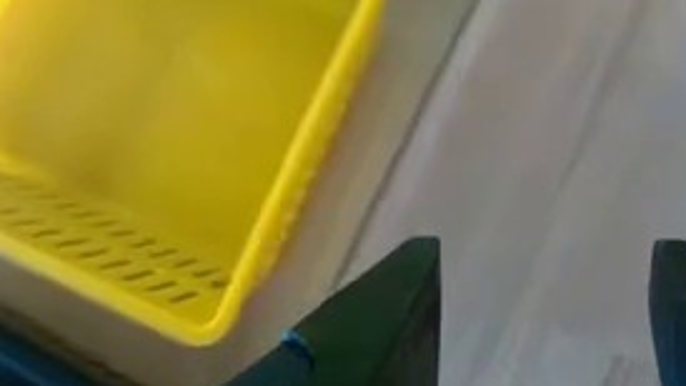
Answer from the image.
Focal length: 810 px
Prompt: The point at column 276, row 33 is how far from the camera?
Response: 27.4 centimeters

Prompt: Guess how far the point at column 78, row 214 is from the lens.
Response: 27.1 centimeters

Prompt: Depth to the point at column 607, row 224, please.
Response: 37.9 centimeters

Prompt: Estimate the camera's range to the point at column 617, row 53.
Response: 38.6 centimeters

